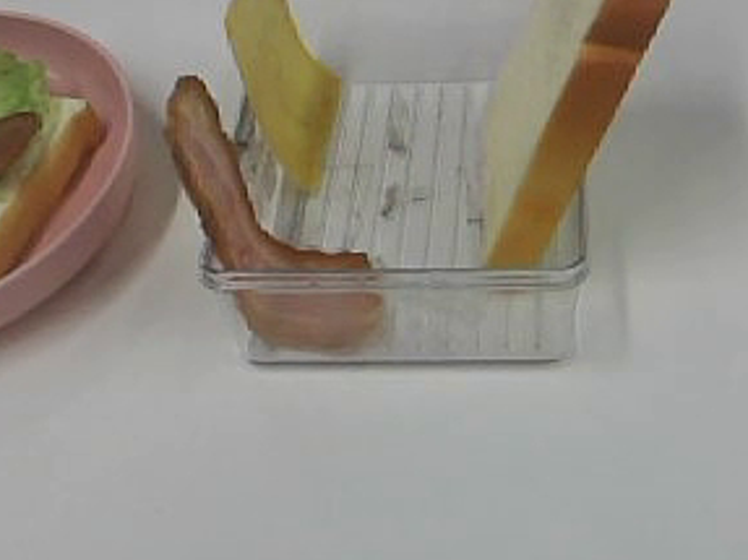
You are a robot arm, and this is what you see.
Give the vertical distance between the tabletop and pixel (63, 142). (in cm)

2.2 centimetres

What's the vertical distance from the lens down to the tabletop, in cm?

34.7 centimetres

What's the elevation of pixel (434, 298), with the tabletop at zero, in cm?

3.6 centimetres

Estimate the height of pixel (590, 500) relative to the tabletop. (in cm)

0.0 centimetres

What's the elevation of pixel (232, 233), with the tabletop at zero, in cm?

5.3 centimetres

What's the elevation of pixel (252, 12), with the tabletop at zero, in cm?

6.8 centimetres

